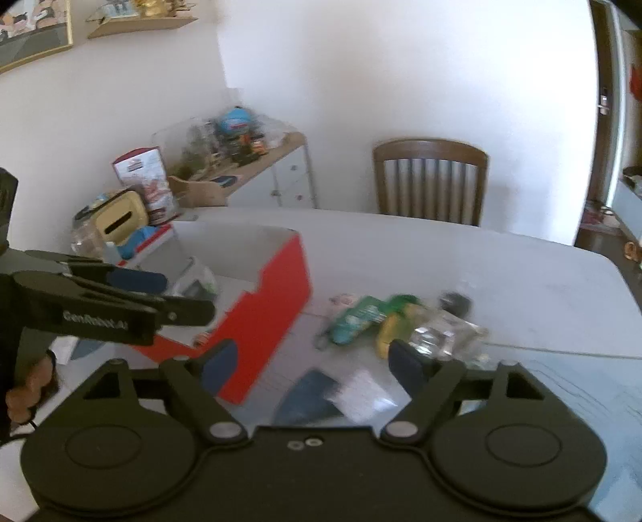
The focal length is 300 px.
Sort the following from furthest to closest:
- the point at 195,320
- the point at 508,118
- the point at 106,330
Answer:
1. the point at 508,118
2. the point at 195,320
3. the point at 106,330

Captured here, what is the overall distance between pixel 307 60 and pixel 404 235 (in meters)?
0.922

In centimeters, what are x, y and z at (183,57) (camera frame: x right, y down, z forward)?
(-52.1, -85.8, 86.7)

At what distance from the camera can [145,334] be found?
0.416ft

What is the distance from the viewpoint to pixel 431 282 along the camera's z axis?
0.425 metres

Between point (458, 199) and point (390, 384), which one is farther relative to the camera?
point (458, 199)

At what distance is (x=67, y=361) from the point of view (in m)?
0.381

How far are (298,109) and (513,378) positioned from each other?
1.293 meters

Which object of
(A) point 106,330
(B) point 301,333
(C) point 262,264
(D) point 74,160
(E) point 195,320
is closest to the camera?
(A) point 106,330

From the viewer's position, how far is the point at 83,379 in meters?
0.351

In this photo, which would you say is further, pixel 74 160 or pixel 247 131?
pixel 247 131

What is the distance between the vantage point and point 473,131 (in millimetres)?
928

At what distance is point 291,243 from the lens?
36.9cm

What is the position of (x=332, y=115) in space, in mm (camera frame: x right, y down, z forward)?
(70, -651, 1099)

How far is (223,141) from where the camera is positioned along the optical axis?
112.8cm

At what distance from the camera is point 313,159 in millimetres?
1254

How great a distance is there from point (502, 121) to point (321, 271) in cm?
96.7

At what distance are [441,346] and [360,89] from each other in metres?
1.058

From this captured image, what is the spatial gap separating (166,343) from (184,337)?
144mm

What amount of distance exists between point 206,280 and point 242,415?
0.793ft

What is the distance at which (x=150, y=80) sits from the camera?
2.530 ft

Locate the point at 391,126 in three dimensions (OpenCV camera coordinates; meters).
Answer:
(0.300, -0.581, 1.045)

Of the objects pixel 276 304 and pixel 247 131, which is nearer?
pixel 276 304
